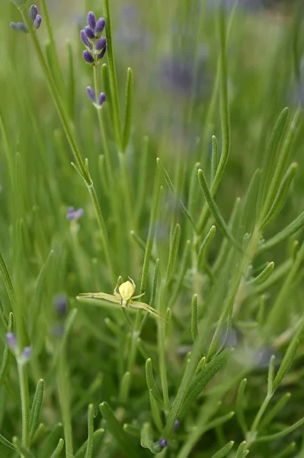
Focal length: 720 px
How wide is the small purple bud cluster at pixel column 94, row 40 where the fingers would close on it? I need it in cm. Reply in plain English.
Measured across, the small purple bud cluster at pixel column 94, row 40 comes to 0.6 cm.
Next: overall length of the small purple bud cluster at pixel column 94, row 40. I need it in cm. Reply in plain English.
End to end, the small purple bud cluster at pixel column 94, row 40 spans about 1.4 cm.
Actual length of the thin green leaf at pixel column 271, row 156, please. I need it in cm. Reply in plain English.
In real life, the thin green leaf at pixel column 271, row 156 is about 2.8 cm long.
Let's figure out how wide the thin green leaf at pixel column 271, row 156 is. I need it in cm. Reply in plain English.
The width across the thin green leaf at pixel column 271, row 156 works out to 0.3 cm.
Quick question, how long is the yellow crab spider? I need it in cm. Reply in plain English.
Taking its longest dimension, the yellow crab spider measures about 2.3 cm.
